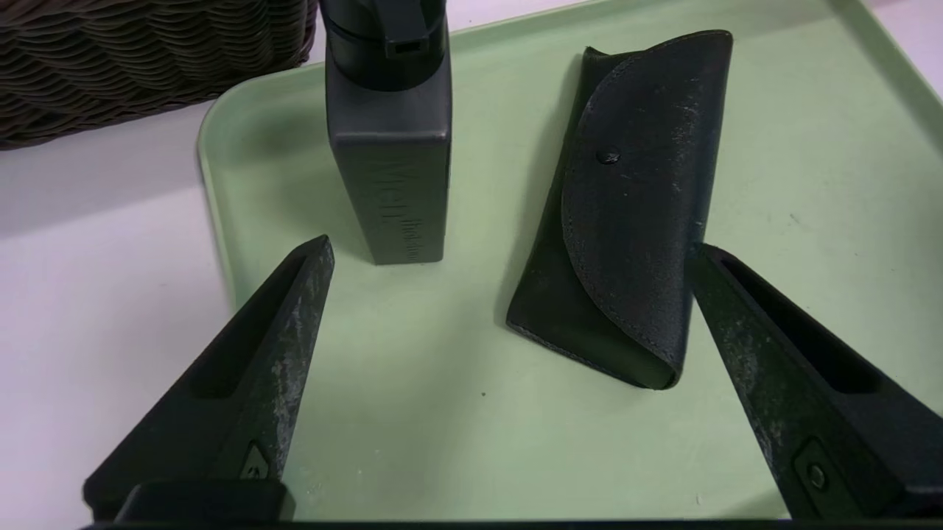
The real-world length of the black wedge-shaped block comes to approximately 152 mm.
The estimated depth of the dark green bottle from the camera is 128 mm.
A grasp on the black wedge-shaped block requires a jaw opening of about 66 mm.
The green tray sits 197 mm from the camera.
